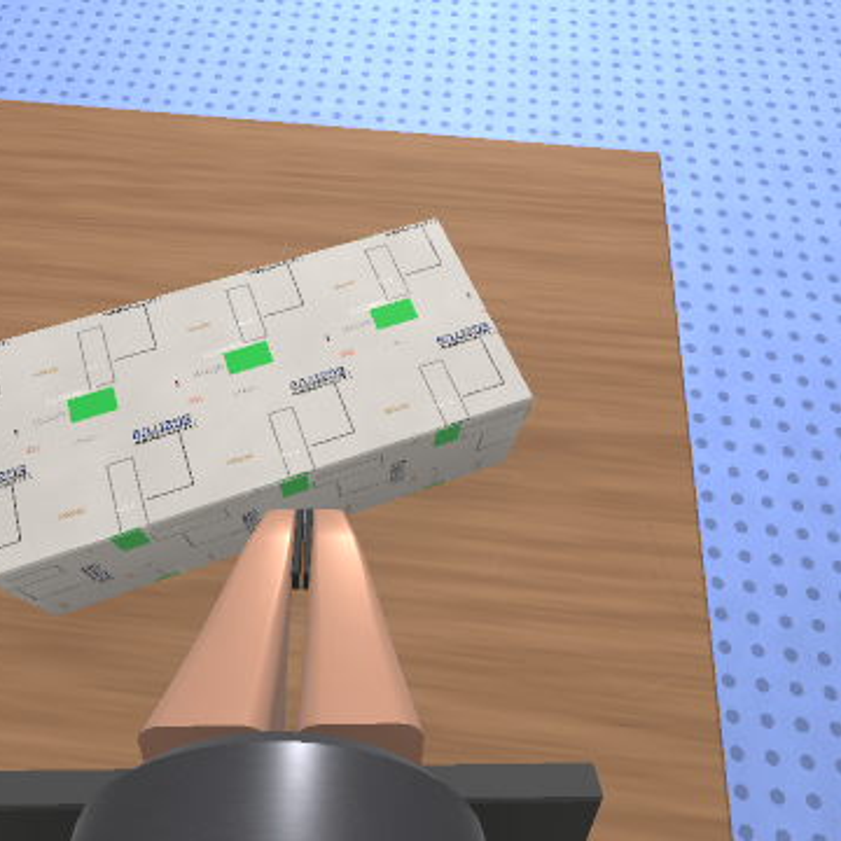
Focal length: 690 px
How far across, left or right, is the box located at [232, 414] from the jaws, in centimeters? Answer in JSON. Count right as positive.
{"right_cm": -2.7}

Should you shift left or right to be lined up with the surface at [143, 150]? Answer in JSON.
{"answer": "left"}

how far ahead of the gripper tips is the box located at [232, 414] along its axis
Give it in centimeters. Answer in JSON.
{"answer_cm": 6.2}

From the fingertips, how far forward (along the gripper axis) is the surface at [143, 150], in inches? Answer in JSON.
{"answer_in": 9.6}

